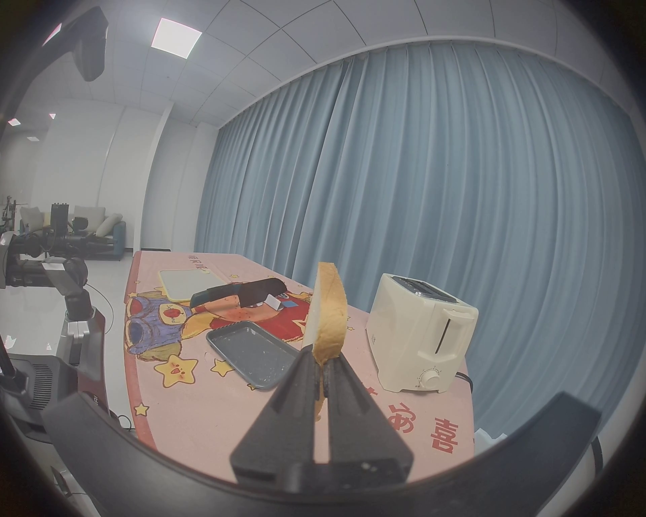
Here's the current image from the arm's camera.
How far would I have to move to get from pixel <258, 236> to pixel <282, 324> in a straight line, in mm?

1450

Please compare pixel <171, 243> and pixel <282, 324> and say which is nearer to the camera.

pixel <282, 324>

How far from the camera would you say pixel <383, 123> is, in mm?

918

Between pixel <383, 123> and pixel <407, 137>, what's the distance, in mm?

213

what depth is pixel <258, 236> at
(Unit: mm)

1662

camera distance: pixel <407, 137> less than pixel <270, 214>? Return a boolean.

True

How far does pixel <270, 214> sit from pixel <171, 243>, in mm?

2818

